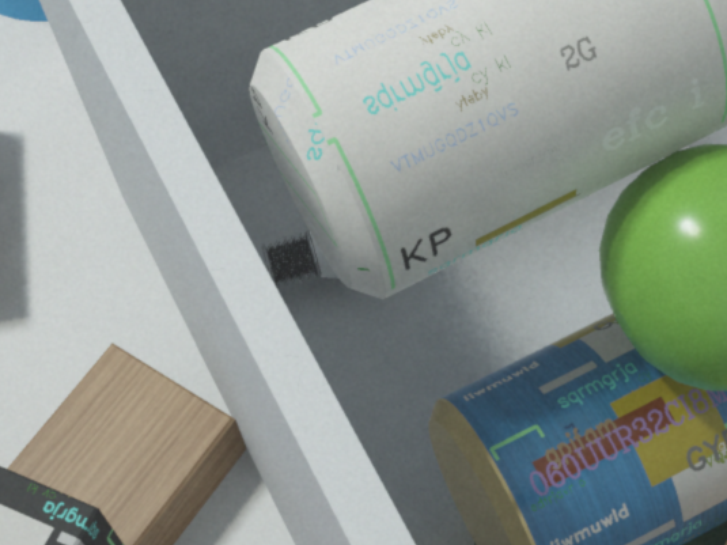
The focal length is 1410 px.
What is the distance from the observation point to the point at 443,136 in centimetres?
30.8

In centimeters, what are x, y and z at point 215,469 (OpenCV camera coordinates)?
(-4.7, 6.3, 45.2)

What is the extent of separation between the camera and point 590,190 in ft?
1.104

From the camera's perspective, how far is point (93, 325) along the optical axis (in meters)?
0.496

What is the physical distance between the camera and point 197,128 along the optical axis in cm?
49.9

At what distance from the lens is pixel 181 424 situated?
44.6cm

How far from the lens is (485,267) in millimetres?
492

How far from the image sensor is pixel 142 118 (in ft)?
0.867

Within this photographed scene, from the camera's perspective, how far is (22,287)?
507 mm

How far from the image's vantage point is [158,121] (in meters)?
0.264
